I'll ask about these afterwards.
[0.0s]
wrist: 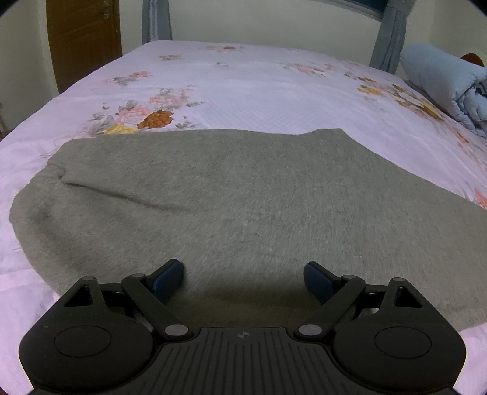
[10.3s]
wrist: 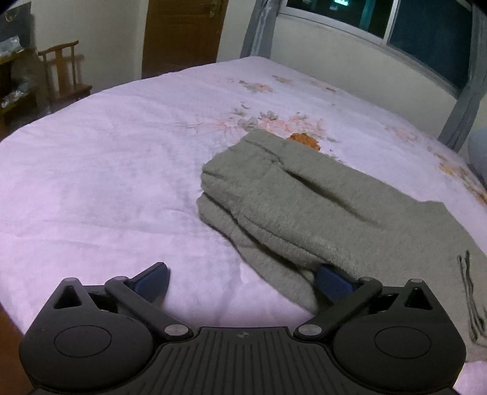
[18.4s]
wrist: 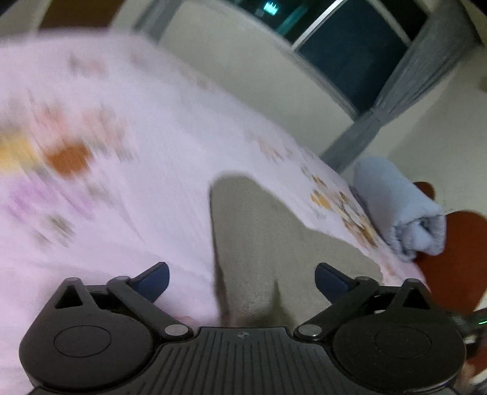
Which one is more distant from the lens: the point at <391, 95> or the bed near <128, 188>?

the point at <391, 95>

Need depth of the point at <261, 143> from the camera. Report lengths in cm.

68.8 cm

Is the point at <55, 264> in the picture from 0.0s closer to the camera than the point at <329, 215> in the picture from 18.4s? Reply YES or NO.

YES

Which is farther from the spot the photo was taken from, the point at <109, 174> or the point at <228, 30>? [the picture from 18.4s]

the point at <228, 30>

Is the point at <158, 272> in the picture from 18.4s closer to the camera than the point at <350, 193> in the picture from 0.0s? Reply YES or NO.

YES

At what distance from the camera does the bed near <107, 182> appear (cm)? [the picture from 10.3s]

18.9 cm

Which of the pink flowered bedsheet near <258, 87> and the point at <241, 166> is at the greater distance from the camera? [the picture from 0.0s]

the pink flowered bedsheet near <258, 87>

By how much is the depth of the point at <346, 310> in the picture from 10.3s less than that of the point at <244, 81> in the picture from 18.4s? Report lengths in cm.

126.4 cm

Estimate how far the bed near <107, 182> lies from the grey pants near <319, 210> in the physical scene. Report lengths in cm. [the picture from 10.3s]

19.9 cm

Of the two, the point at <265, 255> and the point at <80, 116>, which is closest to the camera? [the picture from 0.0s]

the point at <265, 255>

